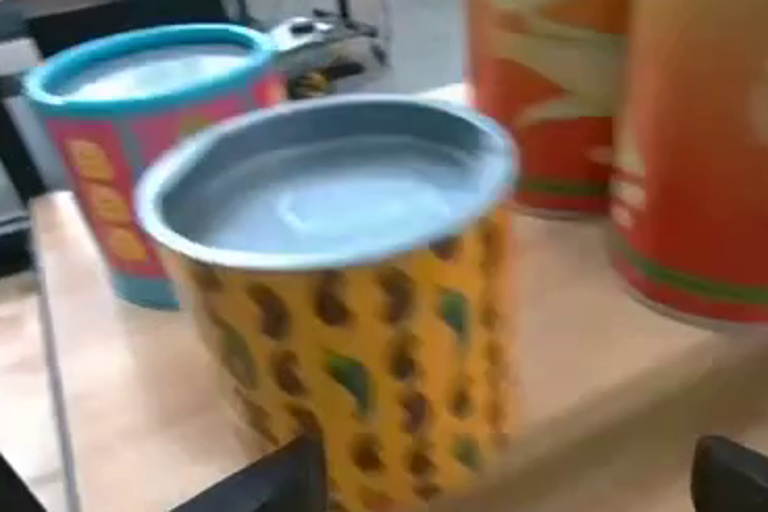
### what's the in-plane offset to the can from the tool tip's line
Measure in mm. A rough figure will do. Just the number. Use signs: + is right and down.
-26, -31

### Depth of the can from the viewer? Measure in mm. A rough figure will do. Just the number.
95

